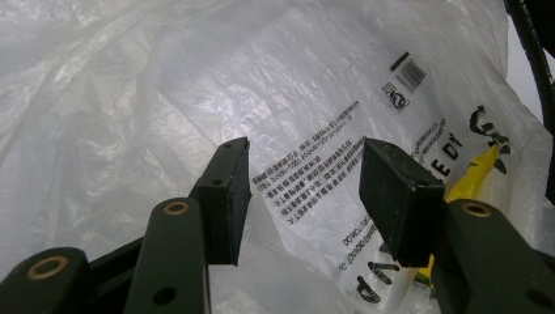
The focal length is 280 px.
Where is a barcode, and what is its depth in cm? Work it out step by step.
Pixel: (409, 75)
Opposite edges: (400, 65), (419, 83)
Span in pixels = sqrt((419 - 400)**2 + (83 - 65)**2) = 26 px
Actual span ~ 2.1 cm
Depth = focal length * actual span / span in pixels = 280 * 2.1 / 26 = 22.6 cm
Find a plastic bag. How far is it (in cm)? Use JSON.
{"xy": [142, 80], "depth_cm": 13.7}
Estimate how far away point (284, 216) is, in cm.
13.5
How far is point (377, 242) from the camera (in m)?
0.149
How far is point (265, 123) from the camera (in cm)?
15.3
